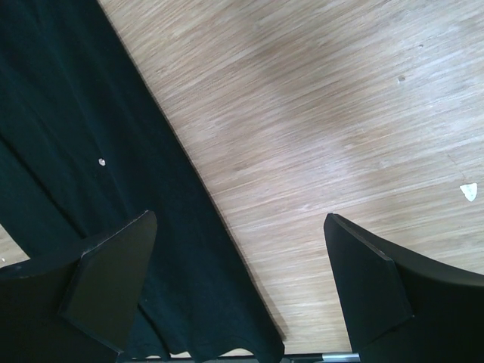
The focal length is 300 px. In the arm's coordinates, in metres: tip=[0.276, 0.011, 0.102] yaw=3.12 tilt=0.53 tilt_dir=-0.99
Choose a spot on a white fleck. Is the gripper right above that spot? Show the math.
White fleck: pixel (470, 189)
Spot straight below the gripper: (275, 157)
Offset right in the image ≈ 0.132 m
Offset up in the image ≈ -0.008 m
Image right, in the arm's axes = (cos(yaw), sin(yaw)) = (cos(3.12), sin(3.12)) = (-1.000, 0.022)
Image up, in the arm's axes = (-sin(yaw), cos(yaw)) = (-0.022, -1.000)
Move = offset right × image right + offset up × image up = 0.132 × (-1.000, 0.022) + (-0.008) × (-0.022, -1.000) = (-0.132, 0.011) m
Target = tip + move = (0.276, 0.011) + (-0.132, 0.011) = (0.144, 0.022) m
Distance to move = √((-0.132)² + 0.011²) = 0.132 m
Lined up (within 0.02 m)? 0.132 ≥ 0.02, so no
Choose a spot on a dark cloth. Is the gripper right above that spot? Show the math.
Dark cloth: pixel (78, 106)
Spot straight below the gripper: (275, 157)
Offset right in the image ≈ -0.169 m
Offset up in the image ≈ 0.029 m
Image right, in the arm's axes = (cos(yaw), sin(yaw)) = (cos(3.12), sin(3.12)) = (-1.000, 0.022)
Image up, in the arm's axes = (-sin(yaw), cos(yaw)) = (-0.022, -1.000)
Move = offset right × image right + offset up × image up = -0.169 × (-1.000, 0.022) + 0.029 × (-0.022, -1.000) = (0.168, -0.033) m
Target = tip + move = (0.276, 0.011) + (0.168, -0.033) = (0.444, -0.022) m
Distance to move = √(0.168² + (-0.033)²) = 0.171 m
Lined up (within 0.02 m)? 0.171 ≥ 0.02, so no
